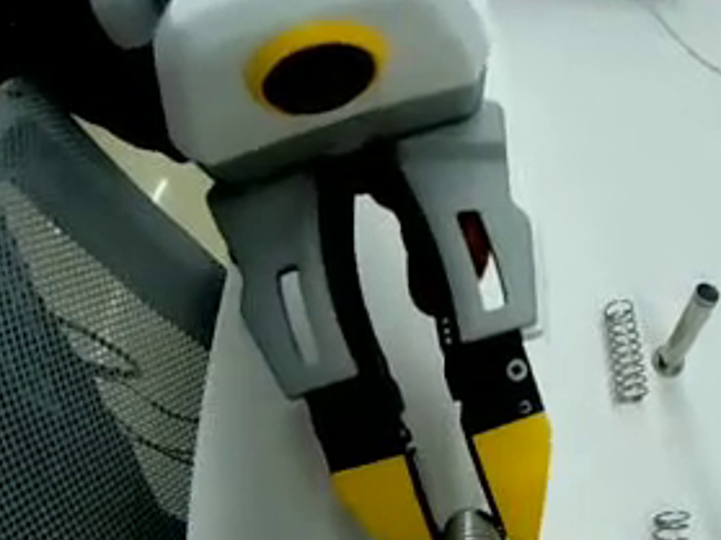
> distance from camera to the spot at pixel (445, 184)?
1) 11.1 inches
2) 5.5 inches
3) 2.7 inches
2
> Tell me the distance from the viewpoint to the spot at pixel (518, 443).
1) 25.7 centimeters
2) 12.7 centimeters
2
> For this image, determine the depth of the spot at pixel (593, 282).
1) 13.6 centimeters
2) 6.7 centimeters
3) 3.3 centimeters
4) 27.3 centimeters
4
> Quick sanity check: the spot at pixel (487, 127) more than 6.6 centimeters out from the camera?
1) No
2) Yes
2
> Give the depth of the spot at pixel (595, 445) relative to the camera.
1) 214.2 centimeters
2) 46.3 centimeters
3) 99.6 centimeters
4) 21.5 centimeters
4
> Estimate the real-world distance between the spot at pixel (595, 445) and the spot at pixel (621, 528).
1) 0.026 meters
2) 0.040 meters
2
